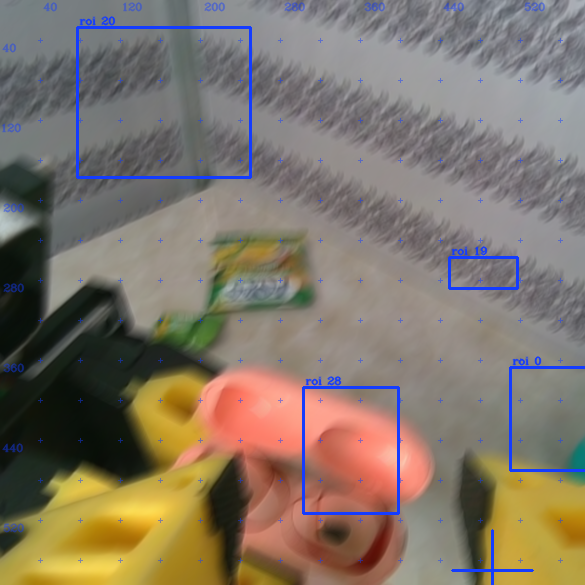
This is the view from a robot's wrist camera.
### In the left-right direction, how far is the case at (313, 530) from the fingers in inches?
0.4 inches to the left

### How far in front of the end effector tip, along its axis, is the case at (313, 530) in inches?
Approx. 0.4 inches

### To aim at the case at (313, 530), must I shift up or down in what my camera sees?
Down

